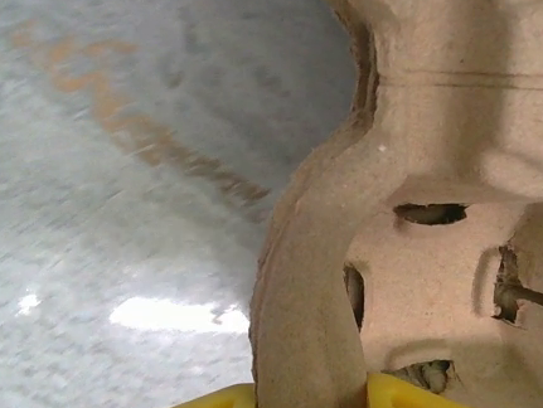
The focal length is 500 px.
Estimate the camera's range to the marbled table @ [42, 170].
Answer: 0.126 meters
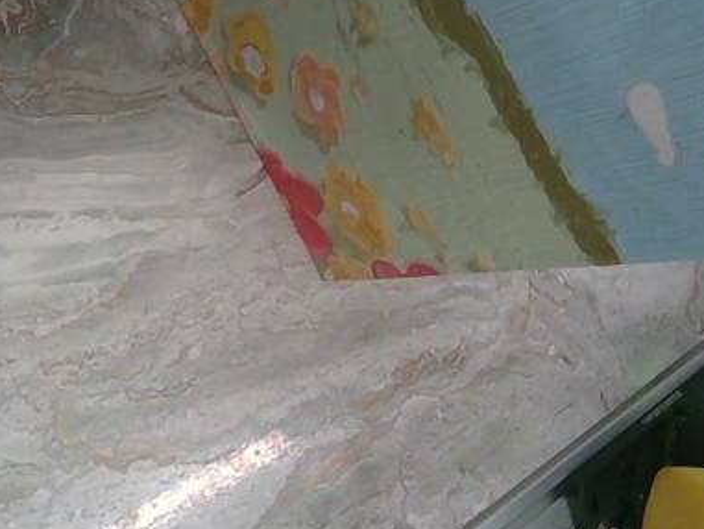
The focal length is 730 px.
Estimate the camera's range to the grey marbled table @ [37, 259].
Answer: 0.253 meters
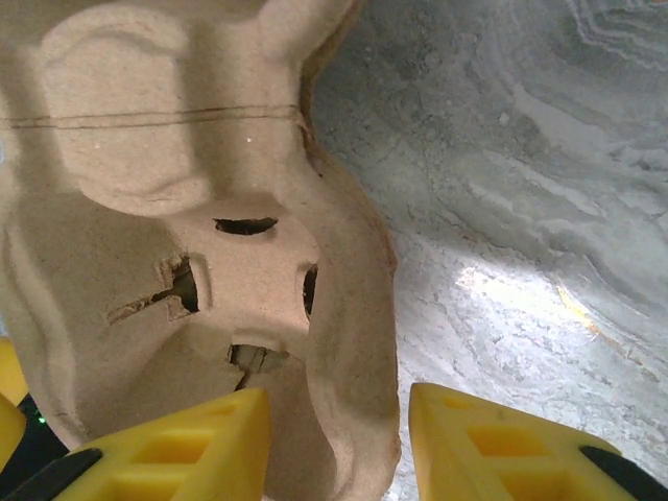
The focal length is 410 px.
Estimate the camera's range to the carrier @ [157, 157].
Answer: 0.081 meters
